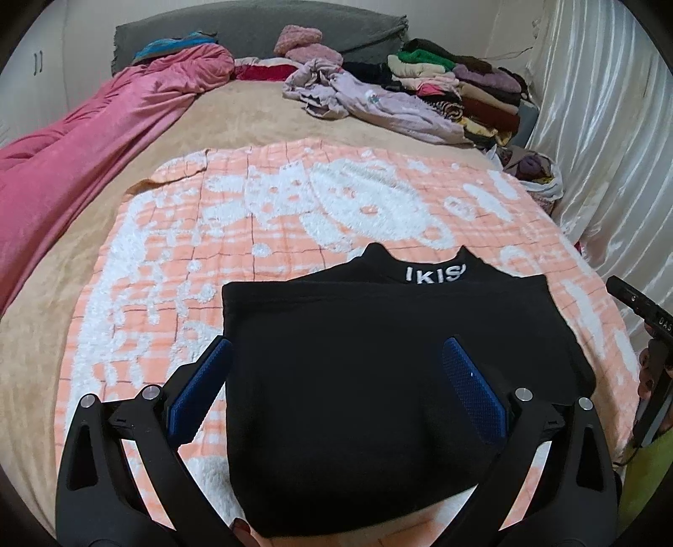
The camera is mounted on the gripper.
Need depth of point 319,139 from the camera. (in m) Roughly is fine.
0.51
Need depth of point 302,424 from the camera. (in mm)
163
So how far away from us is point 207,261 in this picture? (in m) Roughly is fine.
0.27
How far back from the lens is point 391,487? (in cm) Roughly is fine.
13
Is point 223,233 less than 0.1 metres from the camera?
No
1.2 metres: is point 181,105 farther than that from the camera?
No
